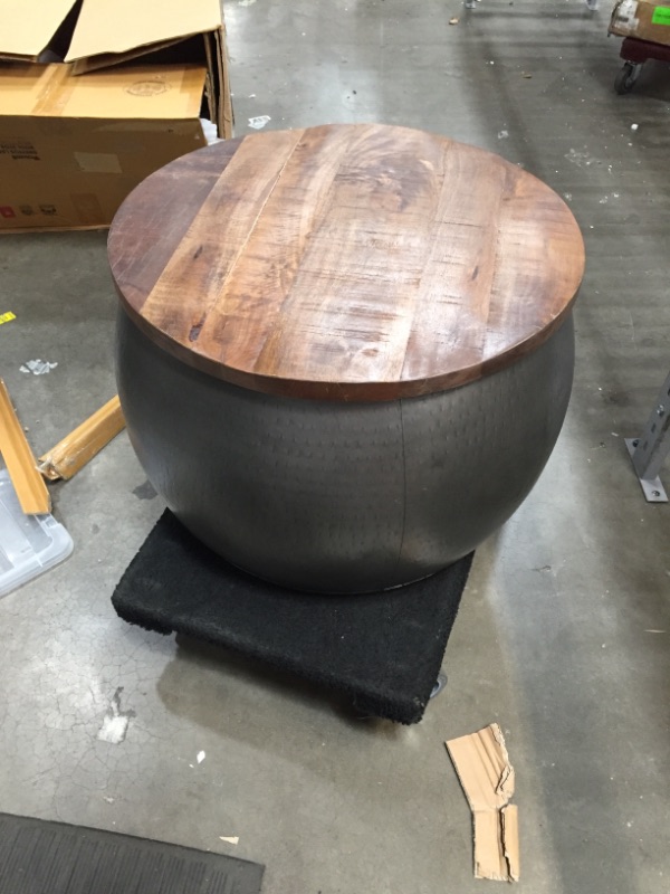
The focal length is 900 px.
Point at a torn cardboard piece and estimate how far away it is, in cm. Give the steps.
Location: (489, 801)
Endpoints: (477, 732), (503, 881)
Size in the image = sqrt((503 - 477)^2 + (881 - 732)^2) = 151 px
Real size: about 19.8 cm
Depth = focal length * real size / size in the image = 900 * 19.8 / 151 = 118.0 cm
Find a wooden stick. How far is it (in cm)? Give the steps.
Location: (83, 443)
Endpoints: (45, 477), (120, 409)
Size in the image = sqrt((120 - 45)^2 + (477 - 409)^2) = 101 px
Real size: about 17.2 cm
Depth = focal length * real size / size in the image = 900 * 17.2 / 101 = 153.3 cm
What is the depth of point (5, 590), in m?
1.373
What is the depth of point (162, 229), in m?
1.083
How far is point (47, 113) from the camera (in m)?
1.752
